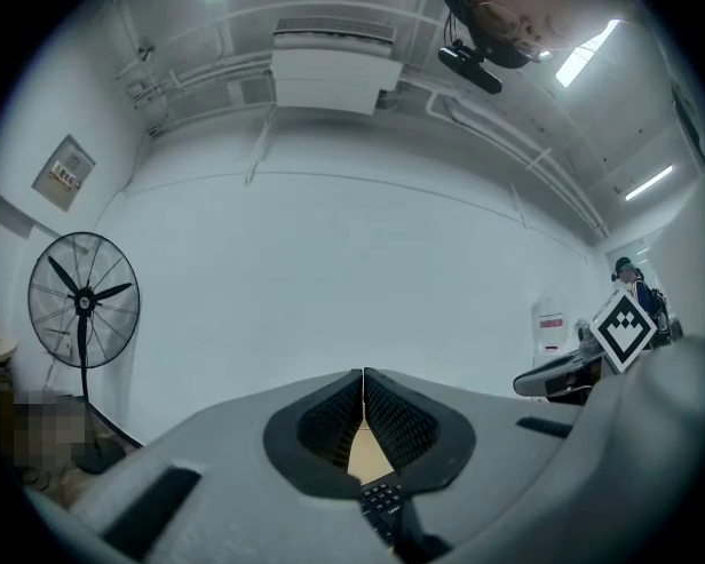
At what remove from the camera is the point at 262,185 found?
100.4 cm

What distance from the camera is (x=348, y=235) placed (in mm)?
991

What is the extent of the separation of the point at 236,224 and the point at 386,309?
1.01m

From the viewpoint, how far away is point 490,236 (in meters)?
1.19

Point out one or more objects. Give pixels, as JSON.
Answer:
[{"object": "standing fan", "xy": [84, 299]}]

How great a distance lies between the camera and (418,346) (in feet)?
2.87

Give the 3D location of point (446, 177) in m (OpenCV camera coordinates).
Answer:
(0.841, -0.940, 1.301)

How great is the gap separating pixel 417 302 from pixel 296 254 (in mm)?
721

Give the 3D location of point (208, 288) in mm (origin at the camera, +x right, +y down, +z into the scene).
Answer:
(-783, 36, 792)

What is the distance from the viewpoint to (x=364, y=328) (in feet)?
2.82

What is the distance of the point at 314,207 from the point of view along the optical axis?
3.309 feet

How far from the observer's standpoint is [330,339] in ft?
2.70

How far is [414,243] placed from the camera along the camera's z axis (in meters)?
1.04

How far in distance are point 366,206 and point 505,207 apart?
153.9 cm

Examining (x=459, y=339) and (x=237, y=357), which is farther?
(x=459, y=339)

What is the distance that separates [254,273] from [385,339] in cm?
76.8

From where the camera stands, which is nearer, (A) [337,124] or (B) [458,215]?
(B) [458,215]

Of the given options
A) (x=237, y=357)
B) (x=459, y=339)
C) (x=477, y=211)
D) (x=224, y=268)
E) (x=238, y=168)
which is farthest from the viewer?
(x=477, y=211)
